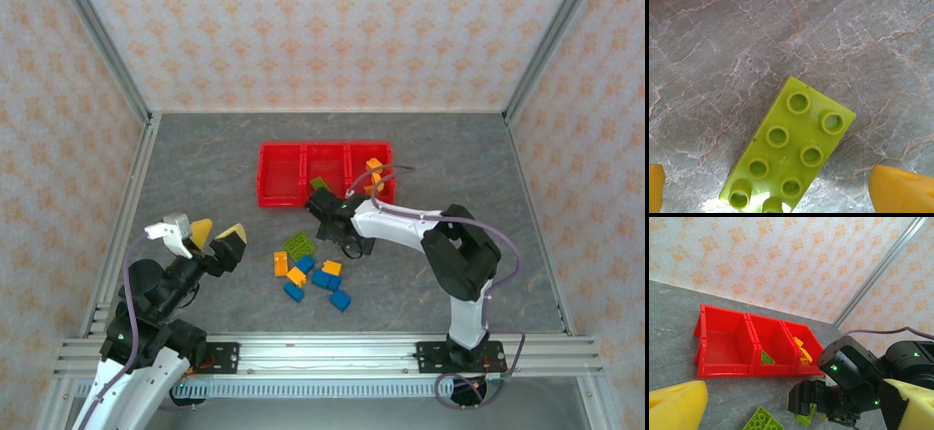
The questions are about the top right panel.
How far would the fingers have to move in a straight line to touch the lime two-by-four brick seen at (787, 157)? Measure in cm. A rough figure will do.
The lime two-by-four brick seen at (787, 157) is 1 centimeter away.

